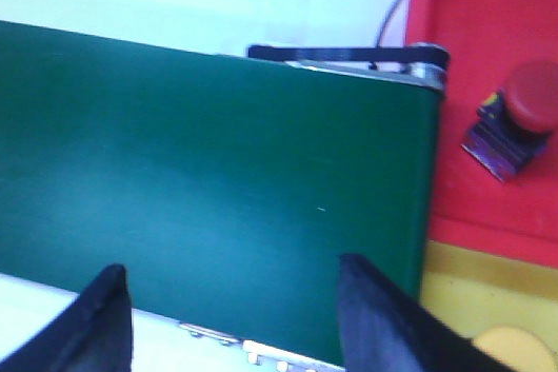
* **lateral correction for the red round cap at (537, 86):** 153 millimetres to the right
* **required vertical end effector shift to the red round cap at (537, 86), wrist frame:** 13 millimetres up
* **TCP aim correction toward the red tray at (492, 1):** 185 millimetres to the right, 46 millimetres up
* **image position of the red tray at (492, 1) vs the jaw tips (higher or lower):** higher
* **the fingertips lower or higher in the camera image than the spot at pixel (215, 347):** higher
